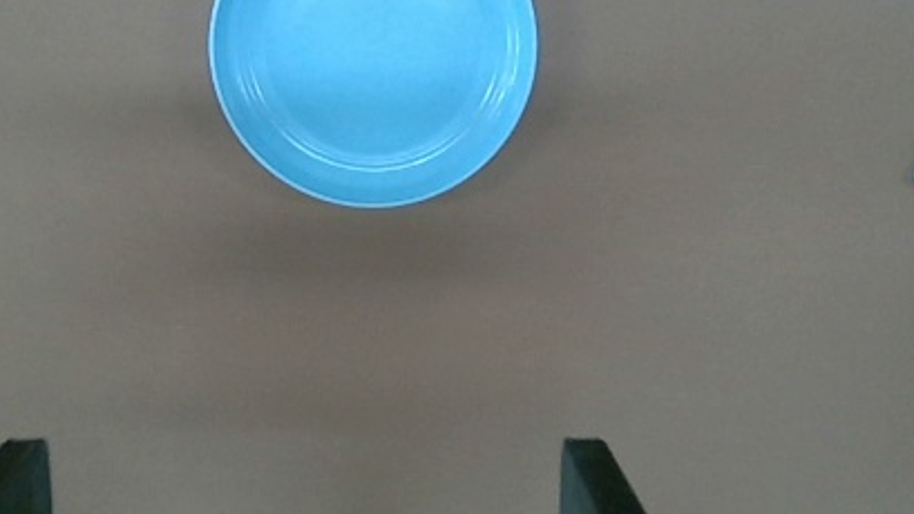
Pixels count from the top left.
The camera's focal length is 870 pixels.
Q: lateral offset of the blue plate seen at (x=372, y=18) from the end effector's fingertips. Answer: Right: 1.6 centimeters.
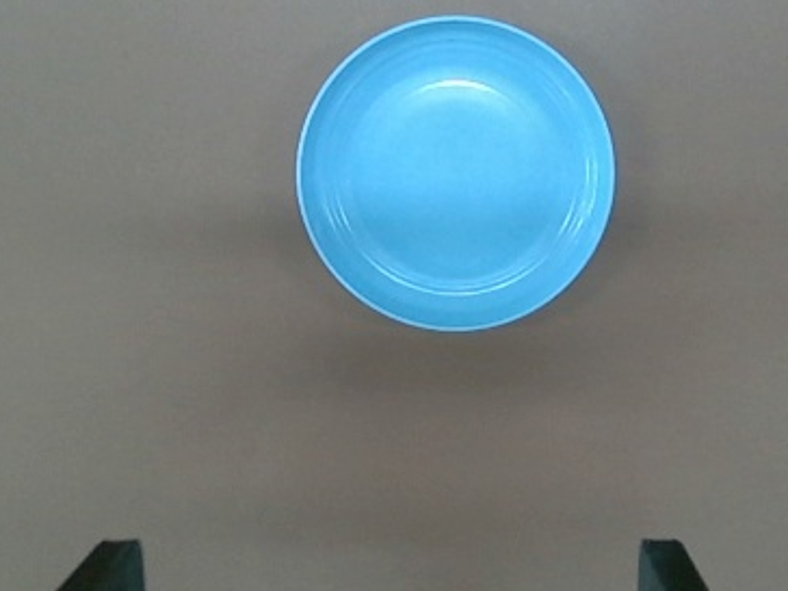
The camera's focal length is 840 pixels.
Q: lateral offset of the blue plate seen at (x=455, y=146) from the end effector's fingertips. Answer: Right: 1.6 centimeters.
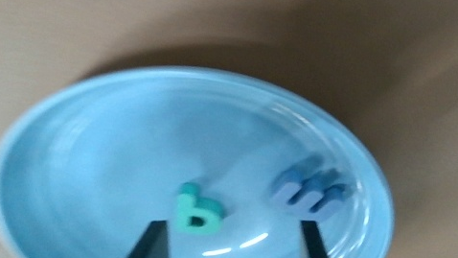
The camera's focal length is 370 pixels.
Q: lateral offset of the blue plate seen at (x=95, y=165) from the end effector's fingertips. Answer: Left: 7.3 centimeters.
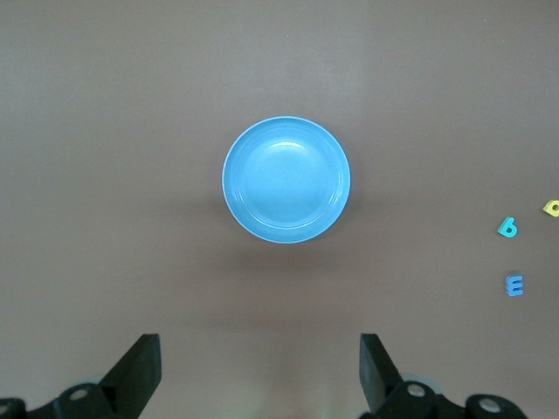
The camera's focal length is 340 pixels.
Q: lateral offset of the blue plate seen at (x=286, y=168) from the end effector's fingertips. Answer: Right: 1.6 centimeters.
